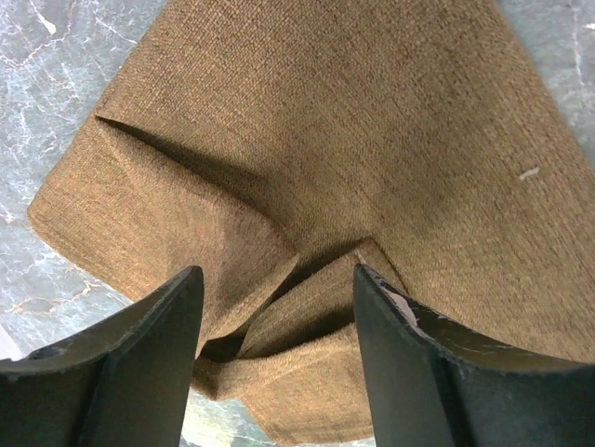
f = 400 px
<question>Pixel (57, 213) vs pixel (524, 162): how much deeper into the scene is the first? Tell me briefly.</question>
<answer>Subtracting the depth of pixel (524, 162) from that of pixel (57, 213) gives 9.4 cm.</answer>
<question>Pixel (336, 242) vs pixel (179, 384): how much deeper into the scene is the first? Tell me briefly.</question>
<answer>Subtracting the depth of pixel (179, 384) from that of pixel (336, 242) gives 5.6 cm.</answer>
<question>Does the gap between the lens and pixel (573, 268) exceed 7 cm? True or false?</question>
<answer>true</answer>
